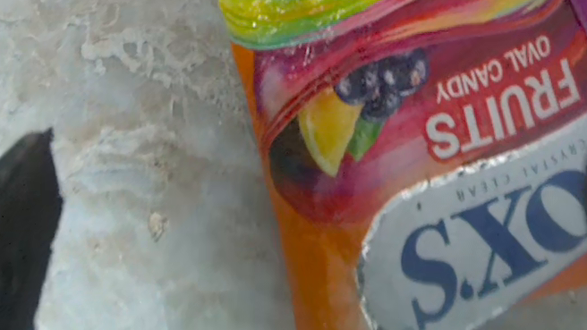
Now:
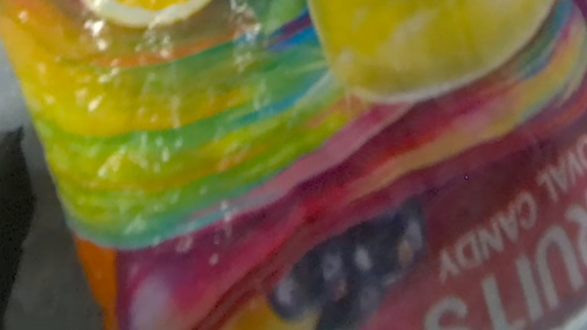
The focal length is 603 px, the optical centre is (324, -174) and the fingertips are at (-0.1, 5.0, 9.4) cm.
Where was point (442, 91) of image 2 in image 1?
out of view
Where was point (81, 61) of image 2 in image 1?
out of view
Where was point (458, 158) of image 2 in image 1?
[451, 30]
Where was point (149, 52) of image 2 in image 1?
out of view
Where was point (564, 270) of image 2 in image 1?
[521, 114]
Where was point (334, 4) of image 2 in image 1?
out of view
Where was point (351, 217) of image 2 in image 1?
[383, 52]
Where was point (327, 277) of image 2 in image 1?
[368, 84]
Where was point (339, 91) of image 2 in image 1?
out of view
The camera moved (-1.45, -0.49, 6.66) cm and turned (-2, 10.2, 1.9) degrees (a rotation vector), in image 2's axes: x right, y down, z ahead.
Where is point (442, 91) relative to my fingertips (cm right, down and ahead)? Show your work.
Same point in image 1: out of view, so can't triangulate
Depth by eye ≈ 9.4 cm
Right of the camera ≈ 1.9 cm
Down from the camera ≈ 3.9 cm
From the fingertips = (right, down, depth) - fingertips = (1.9, 3.9, 9.4) - (-0.1, 5.0, 9.4) = (2.0, -1.1, 0.0) cm
Between the fingers? maybe
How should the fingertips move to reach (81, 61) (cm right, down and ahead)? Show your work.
Same point in image 1: out of view, so can't triangulate
Depth by eye ≈ 8.1 cm
Right of the camera ≈ -3.3 cm
Down from the camera ≈ 3.0 cm
From the fingertips = (right, down, depth) - fingertips = (-3.3, 3.0, 8.1) - (-0.1, 5.0, 9.4) = (-3.2, -2.0, -1.3) cm
Between the fingers? no
